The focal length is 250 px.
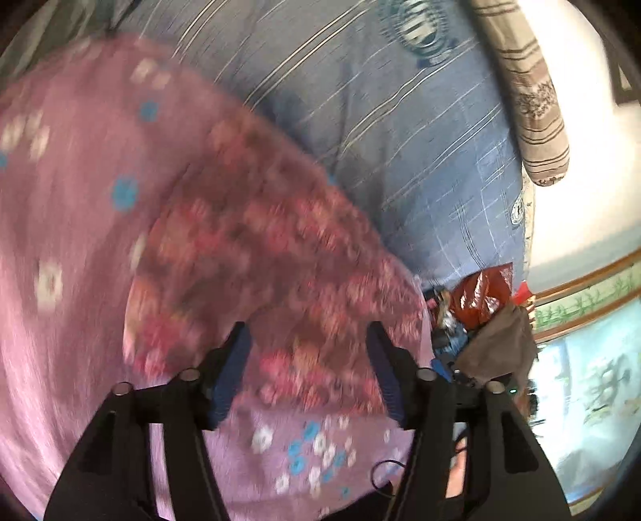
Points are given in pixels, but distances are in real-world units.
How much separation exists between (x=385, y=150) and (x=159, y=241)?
34.0cm

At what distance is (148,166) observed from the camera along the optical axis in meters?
0.14

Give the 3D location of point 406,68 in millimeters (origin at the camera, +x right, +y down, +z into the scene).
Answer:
(133, -279, 249)

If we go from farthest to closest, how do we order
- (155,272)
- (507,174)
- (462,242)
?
(462,242), (507,174), (155,272)

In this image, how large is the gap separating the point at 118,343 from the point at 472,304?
777mm

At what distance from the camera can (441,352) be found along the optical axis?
1.828 ft

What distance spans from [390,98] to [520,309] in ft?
2.32

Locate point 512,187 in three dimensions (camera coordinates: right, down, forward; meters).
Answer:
(0.486, -0.188, 0.432)

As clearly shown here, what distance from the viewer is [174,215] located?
156mm

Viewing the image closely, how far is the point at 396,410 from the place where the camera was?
0.226 feet

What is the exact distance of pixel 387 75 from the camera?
0.26 meters

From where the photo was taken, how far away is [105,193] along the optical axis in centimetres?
11.3

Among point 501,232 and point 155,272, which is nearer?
point 155,272

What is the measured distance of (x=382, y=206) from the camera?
42.9 centimetres

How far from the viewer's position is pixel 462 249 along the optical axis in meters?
0.55

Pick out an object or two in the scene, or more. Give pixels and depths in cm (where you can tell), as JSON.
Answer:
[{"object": "red plastic bag", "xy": [481, 296], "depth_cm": 60.5}, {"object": "beige striped pillow", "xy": [533, 104]}, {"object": "blue striped quilt", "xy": [380, 112], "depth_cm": 30.1}, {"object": "purple flowered bedspread", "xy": [67, 224]}]

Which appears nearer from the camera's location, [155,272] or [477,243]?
[155,272]

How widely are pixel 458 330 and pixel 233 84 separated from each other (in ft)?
2.54
